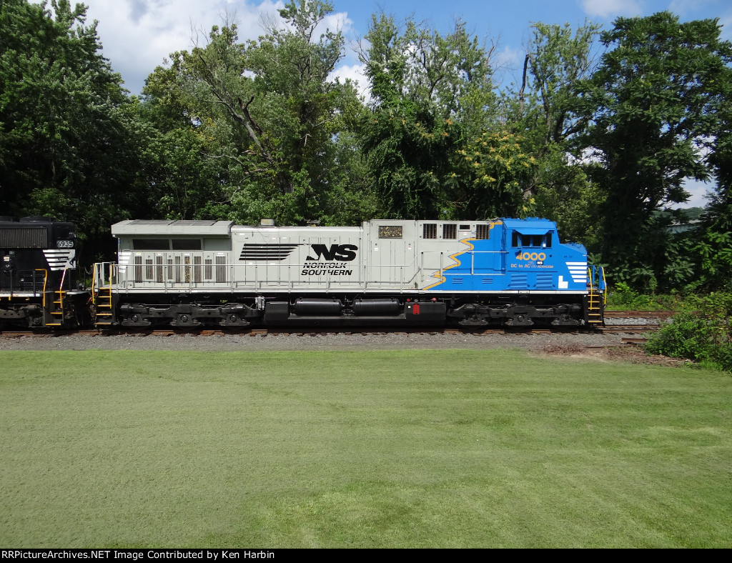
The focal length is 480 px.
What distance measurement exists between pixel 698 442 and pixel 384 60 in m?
28.9

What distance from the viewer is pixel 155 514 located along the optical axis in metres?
4.88

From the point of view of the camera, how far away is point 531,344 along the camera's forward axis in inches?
546

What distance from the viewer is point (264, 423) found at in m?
7.43

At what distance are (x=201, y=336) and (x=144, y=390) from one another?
5.58 meters

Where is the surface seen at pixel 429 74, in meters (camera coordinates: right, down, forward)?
(4.24, -13.72, 31.88)

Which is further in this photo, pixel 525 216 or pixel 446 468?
pixel 525 216

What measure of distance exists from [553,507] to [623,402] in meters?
4.38

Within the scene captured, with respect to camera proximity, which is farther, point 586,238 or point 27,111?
point 586,238

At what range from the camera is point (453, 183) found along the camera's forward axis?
21.3 meters

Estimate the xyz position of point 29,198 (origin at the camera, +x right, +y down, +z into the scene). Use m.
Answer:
(-15.20, -3.76, 21.72)

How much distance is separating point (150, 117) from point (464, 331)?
2382 cm

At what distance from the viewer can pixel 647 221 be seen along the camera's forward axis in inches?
901

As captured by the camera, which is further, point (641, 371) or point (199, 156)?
point (199, 156)

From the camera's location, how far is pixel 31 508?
5.03m

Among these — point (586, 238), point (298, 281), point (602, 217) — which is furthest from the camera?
point (586, 238)

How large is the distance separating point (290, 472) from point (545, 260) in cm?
1207

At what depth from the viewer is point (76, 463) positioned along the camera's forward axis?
6.04 meters

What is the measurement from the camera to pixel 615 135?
2300 centimetres

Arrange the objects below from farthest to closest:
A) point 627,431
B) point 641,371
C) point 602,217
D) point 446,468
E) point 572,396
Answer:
1. point 602,217
2. point 641,371
3. point 572,396
4. point 627,431
5. point 446,468

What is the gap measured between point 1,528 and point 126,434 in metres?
2.25

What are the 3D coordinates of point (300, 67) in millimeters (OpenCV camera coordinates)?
(-4058, -13284, 29828)

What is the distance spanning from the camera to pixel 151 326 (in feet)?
51.5
